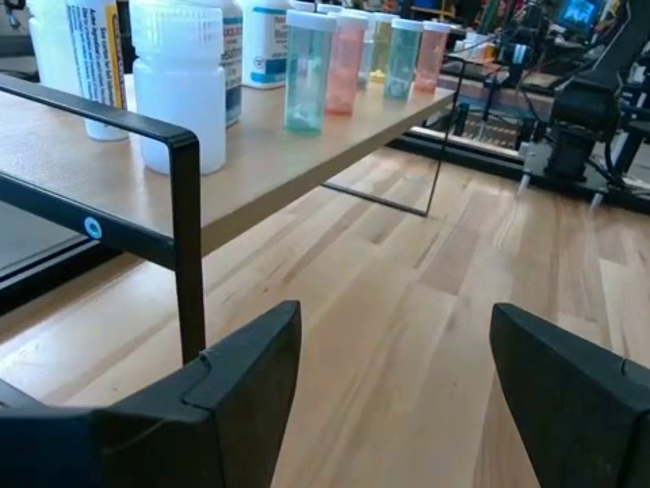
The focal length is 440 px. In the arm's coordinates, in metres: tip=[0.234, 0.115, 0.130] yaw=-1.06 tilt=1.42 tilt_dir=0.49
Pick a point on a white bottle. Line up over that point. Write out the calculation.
White bottle: at (179, 76)
Going straight down, the gripper lands: below the image
Error right in the image ≈ -0.083 m
Error up in the image ≈ 0.079 m
Image right, in the arm's axes = (cos(yaw), sin(yaw)) = (cos(-1.06), sin(-1.06)) = (0.489, -0.872)
Image up, in the arm's axes = (-sin(yaw), cos(yaw)) = (0.872, 0.489)
Move = error right × image right + error up × image up = -0.083 × (0.489, -0.872) + 0.079 × (0.872, 0.489) = (0.028, 0.111) m
Target = tip + move = (0.234, 0.115) + (0.028, 0.111) = (0.262, 0.226) m
Length of the move = √(0.028² + 0.111²) = 0.114 m
Lined up to begin with (within 0.02 m)? 0.114 ≥ 0.02, so no
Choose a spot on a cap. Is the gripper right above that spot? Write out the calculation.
Cap: at (176, 29)
Going straight down, the gripper lands: below the image
Error right in the image ≈ -0.084 m
Error up in the image ≈ 0.080 m
Image right, in the arm's axes = (cos(yaw), sin(yaw)) = (cos(-1.06), sin(-1.06)) = (0.489, -0.872)
Image up, in the arm's axes = (-sin(yaw), cos(yaw)) = (0.872, 0.489)
Move = error right × image right + error up × image up = -0.084 × (0.489, -0.872) + 0.080 × (0.872, 0.489) = (0.029, 0.112) m
Target = tip + move = (0.234, 0.115) + (0.029, 0.112) = (0.263, 0.227) m
Length of the move = √(0.029² + 0.112²) = 0.116 m
Lined up (within 0.02 m)? 0.116 ≥ 0.02, so no
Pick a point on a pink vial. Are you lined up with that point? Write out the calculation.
Pink vial: at (435, 34)
Going straight down, the gripper lands: below the image
Error right in the image ≈ 0.046 m
Error up in the image ≈ 0.365 m
Image right, in the arm's axes = (cos(yaw), sin(yaw)) = (cos(-1.06), sin(-1.06)) = (0.489, -0.872)
Image up, in the arm's axes = (-sin(yaw), cos(yaw)) = (0.872, 0.489)
Move = error right × image right + error up × image up = 0.046 × (0.489, -0.872) + 0.365 × (0.872, 0.489) = (0.341, 0.138) m
Target = tip + move = (0.234, 0.115) + (0.341, 0.138) = (0.575, 0.253) m
Length of the move = √(0.341² + 0.138²) = 0.368 m
Lined up (within 0.02 m)? 0.368 ≥ 0.02, so no
